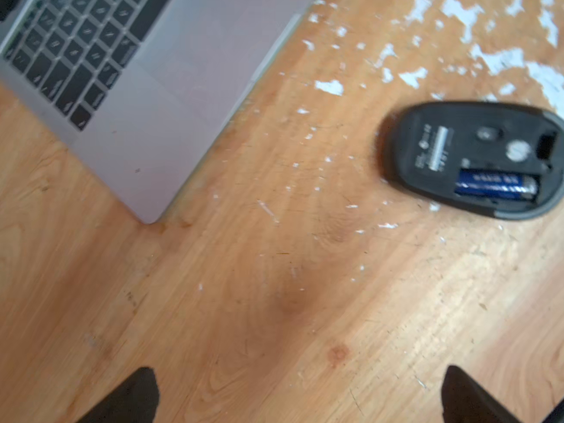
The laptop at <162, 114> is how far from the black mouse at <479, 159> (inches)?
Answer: It's about 8.5 in.
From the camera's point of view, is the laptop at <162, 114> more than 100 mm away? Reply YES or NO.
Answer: YES
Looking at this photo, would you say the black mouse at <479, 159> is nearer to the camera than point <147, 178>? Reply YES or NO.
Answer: YES
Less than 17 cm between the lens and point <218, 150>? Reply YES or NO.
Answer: NO
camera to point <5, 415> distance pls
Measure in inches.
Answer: Close to 10.0 in.
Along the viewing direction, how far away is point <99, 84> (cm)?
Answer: Approximately 23.9 cm.
